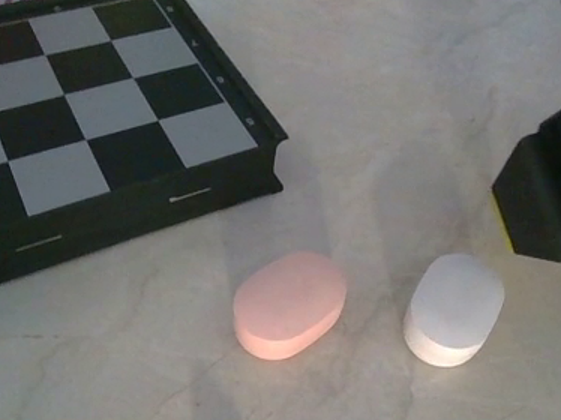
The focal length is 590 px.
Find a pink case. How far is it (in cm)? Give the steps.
Position in the image: (290, 302)
Opposite edges: (239, 338), (339, 271)
Size in the image = sqrt((339 - 239)**2 + (338 - 271)**2) = 120 px
Real size ~ 5.8 cm
Depth = focal length * real size / size in the image = 590 * 5.8 / 120 = 28.5 cm
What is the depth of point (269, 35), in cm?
44.3
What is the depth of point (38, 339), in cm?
28.3
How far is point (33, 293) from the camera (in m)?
0.298
